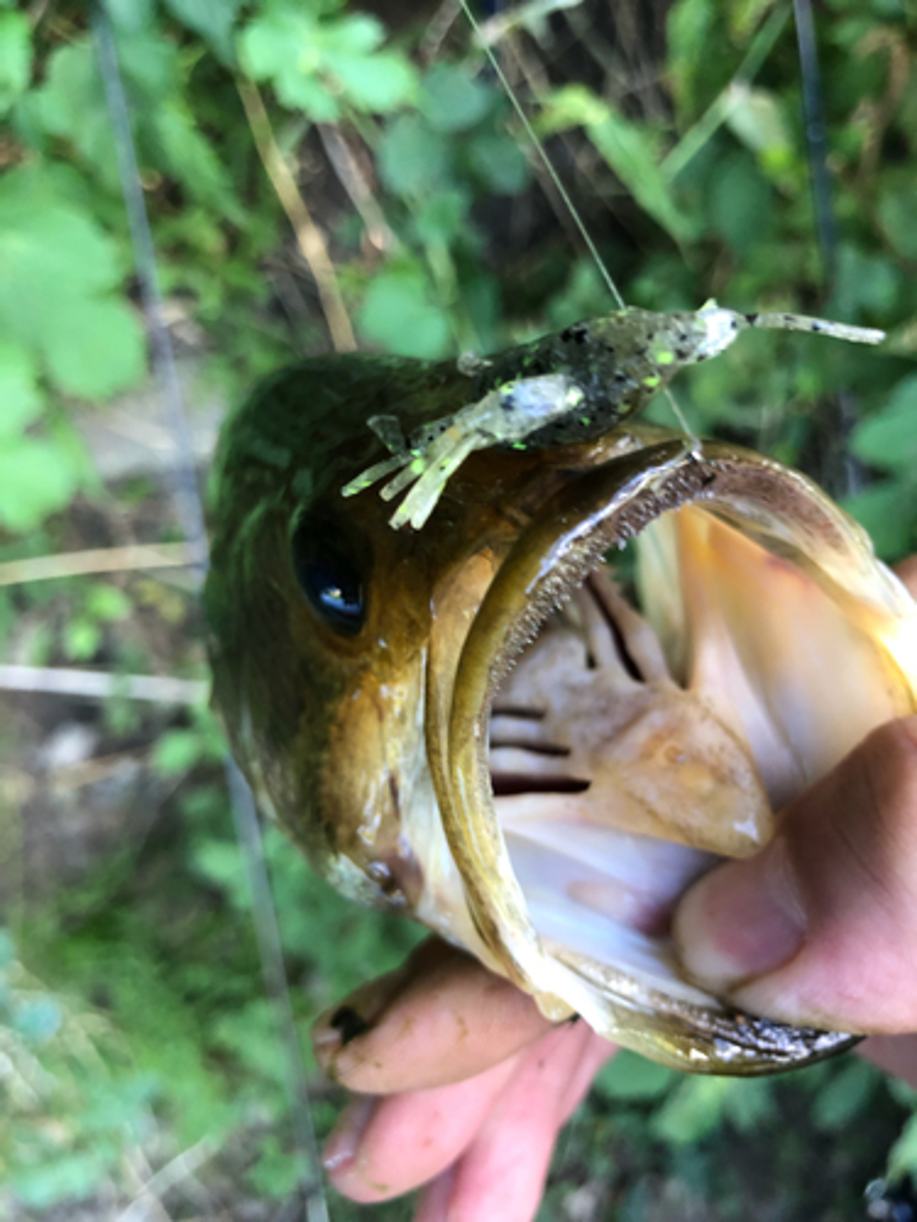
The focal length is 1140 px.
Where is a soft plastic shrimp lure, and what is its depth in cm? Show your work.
Position in the image: (563, 392)
Opposite edges: (343, 490), (881, 333)
Size in the image = √((881 − 343)² + (490 − 333)²) = 560 px
True size ≈ 6.4 cm
Depth = focal length × true size ÷ size in the image = 1140 × 6.4 ÷ 560 = 13.0 cm
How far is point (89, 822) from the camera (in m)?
0.41
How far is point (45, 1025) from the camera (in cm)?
38.6
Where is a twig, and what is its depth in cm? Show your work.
Position in the image: (299, 218)
Opposite edges: (243, 81), (350, 350)
Size in the image = √((350 − 243)² + (350 − 81)²) = 289 px
True size ≈ 9.2 cm
Depth = focal length × true size ÷ size in the image = 1140 × 9.2 ÷ 289 = 36.3 cm
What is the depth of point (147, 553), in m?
0.40
